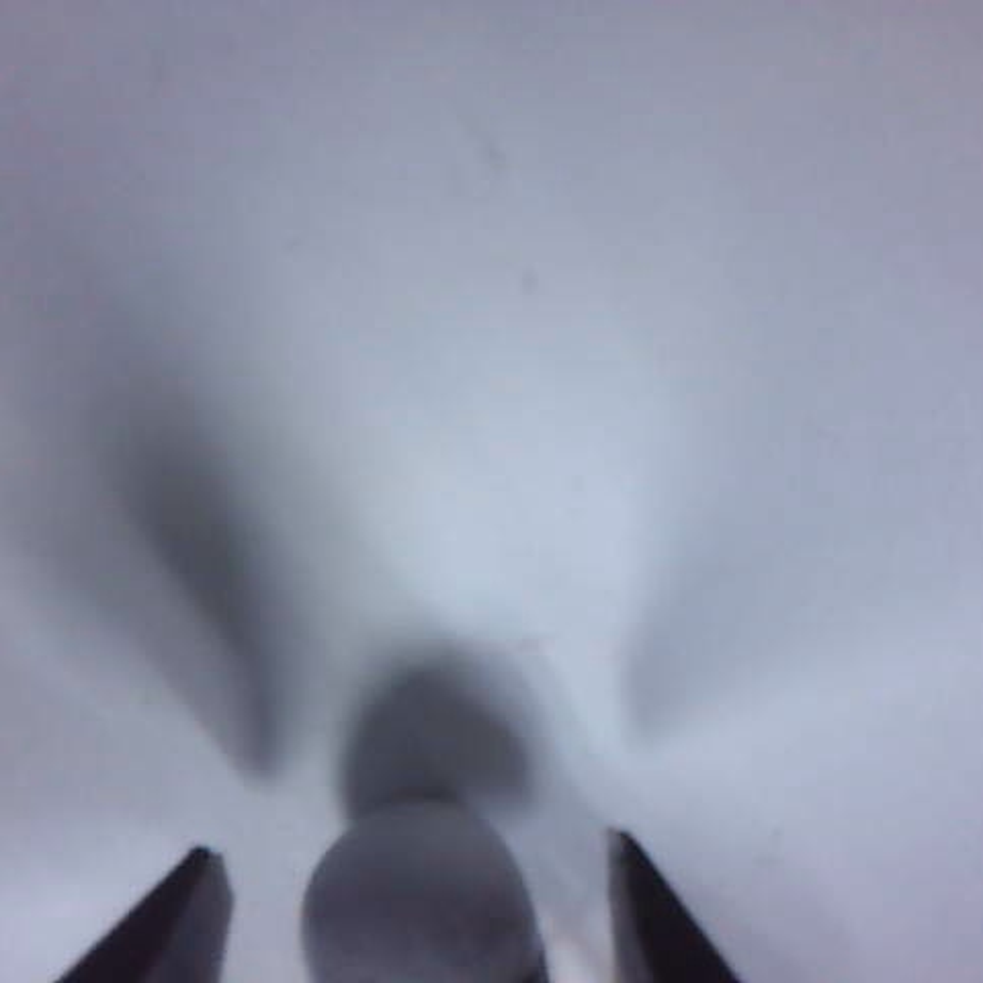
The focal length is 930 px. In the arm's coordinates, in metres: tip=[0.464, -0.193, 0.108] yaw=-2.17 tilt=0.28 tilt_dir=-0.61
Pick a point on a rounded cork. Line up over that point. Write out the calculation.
Rounded cork: pixel (416, 906)
Going straight down, the gripper lands at: (418, 847)
Gap right in the image ≈ 0.000 m
Gap up in the image ≈ -0.004 m
Image right, in the arm's axes = (cos(yaw), sin(yaw)) = (cos(-2.17), sin(-2.17)) = (-0.564, -0.826)
Image up, in the arm's axes = (-sin(yaw), cos(yaw)) = (0.826, -0.564)
Move = gap right × image right + gap up × image up = 0.000 × (-0.564, -0.826) + (-0.004) × (0.826, -0.564) = (-0.003, 0.002) m
Goal = tip + move = (0.464, -0.193) + (-0.003, 0.002) = (0.461, -0.191) m
Distance to move = √((-0.003)² + 0.002²) = 0.004 m
Lined up before the move (within 0.02 m)? 0.004 < 0.02, so yes
